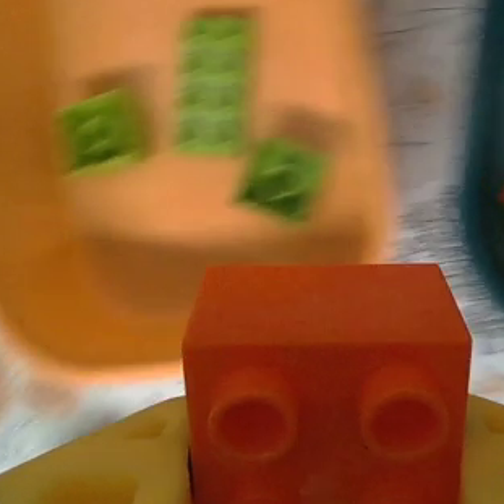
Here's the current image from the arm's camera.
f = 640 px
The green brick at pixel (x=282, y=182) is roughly 1.2 inches across.
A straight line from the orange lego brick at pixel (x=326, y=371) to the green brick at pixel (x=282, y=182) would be 8.1 inches long.
